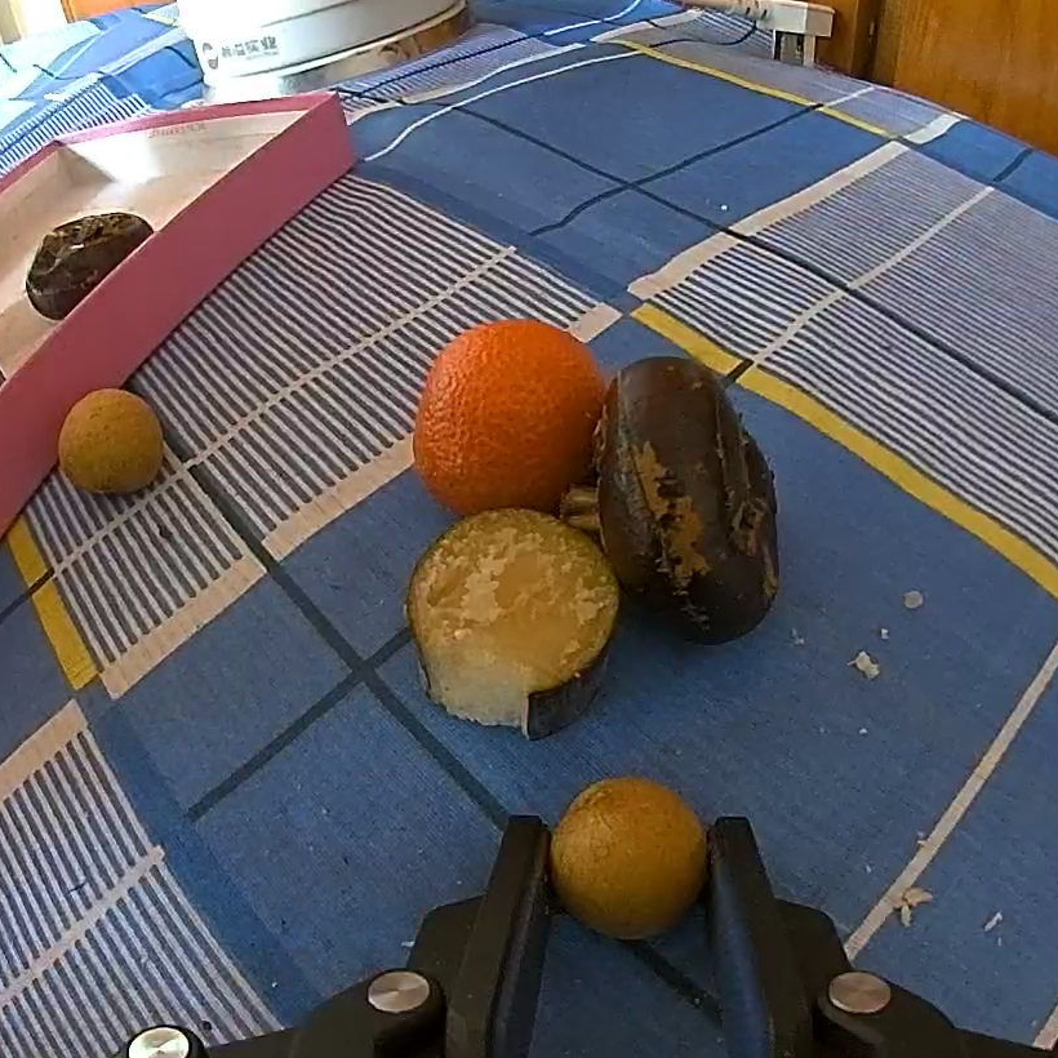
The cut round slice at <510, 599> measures 32 mm across.
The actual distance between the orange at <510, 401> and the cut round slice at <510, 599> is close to 36 mm.
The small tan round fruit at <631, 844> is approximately 22 mm in width.
